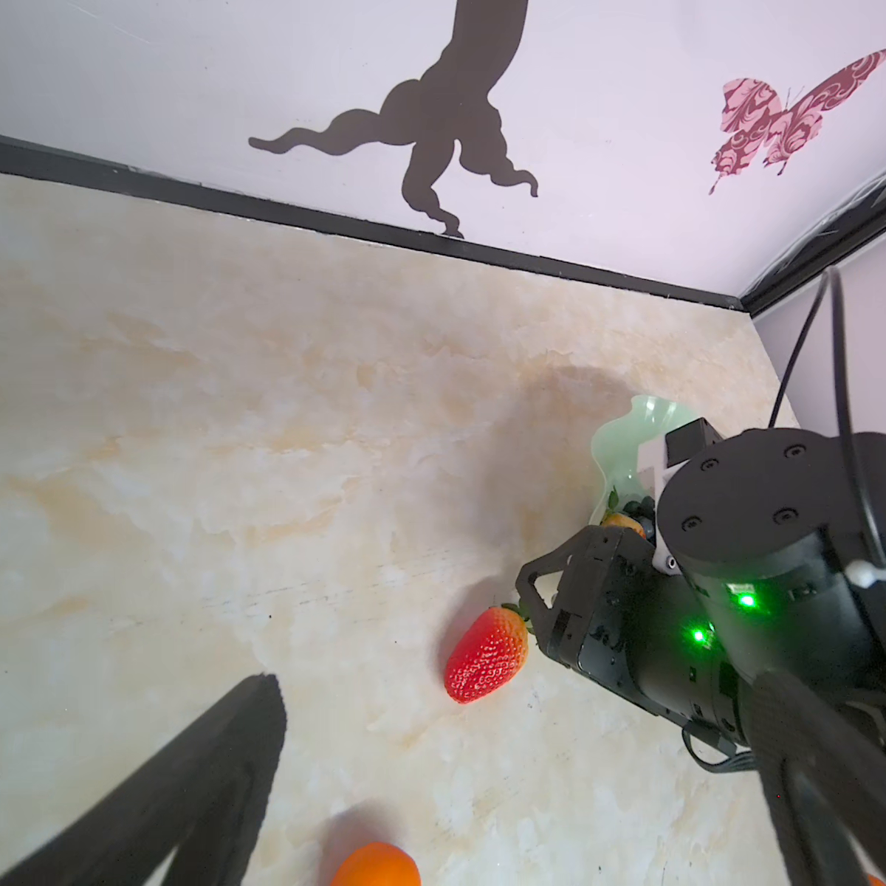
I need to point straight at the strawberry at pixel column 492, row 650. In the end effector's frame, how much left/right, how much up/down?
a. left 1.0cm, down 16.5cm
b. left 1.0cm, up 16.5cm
a
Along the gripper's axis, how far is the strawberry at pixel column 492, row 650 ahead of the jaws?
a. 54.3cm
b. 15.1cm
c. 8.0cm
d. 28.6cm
b
